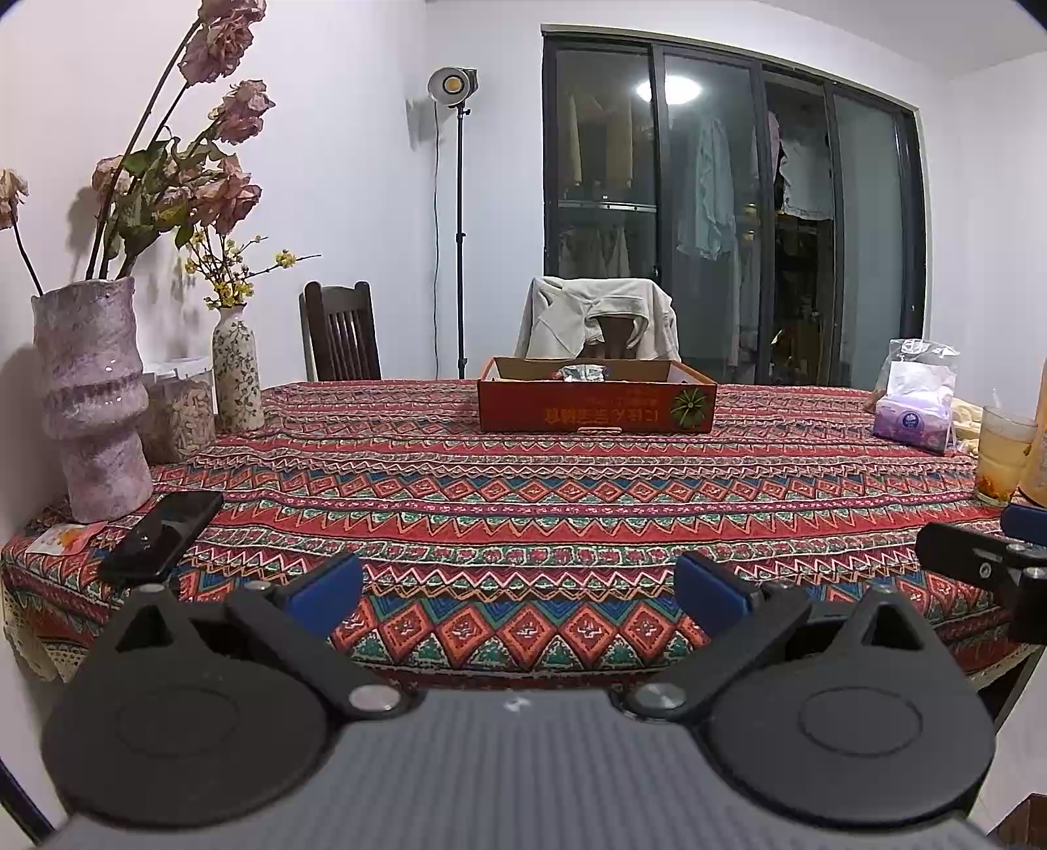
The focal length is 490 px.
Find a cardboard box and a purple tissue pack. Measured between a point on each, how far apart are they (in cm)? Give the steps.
Cardboard box: at (648, 397), depth ≈ 63.3 cm
Purple tissue pack: at (907, 423), depth ≈ 57.6 cm
Difference in the image plane ≈ 42.5 cm
Depth difference = 63.3 - 57.6 = 5.7 cm
Total distance = sqrt(difference in the image plane^2 + depth difference^2) = sqrt(42.5^2 + 5.7^2) = 42.9 cm
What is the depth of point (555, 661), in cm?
25.1
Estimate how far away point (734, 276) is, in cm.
245.9
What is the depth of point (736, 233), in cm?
234.1
